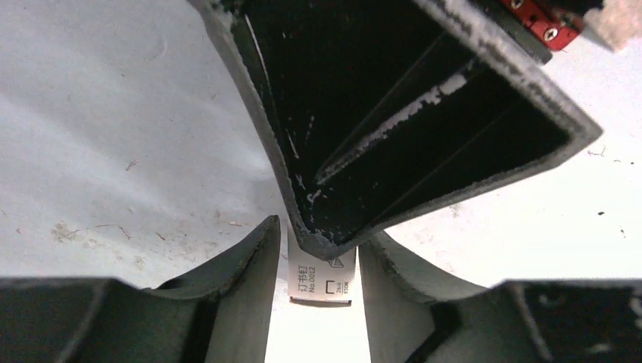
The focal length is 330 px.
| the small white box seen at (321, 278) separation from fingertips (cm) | 2.6 |
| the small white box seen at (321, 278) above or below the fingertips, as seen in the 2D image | below |
